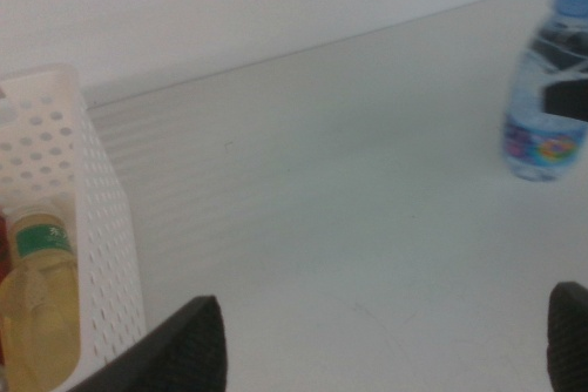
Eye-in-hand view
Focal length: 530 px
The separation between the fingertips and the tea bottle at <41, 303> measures 32.2 cm.
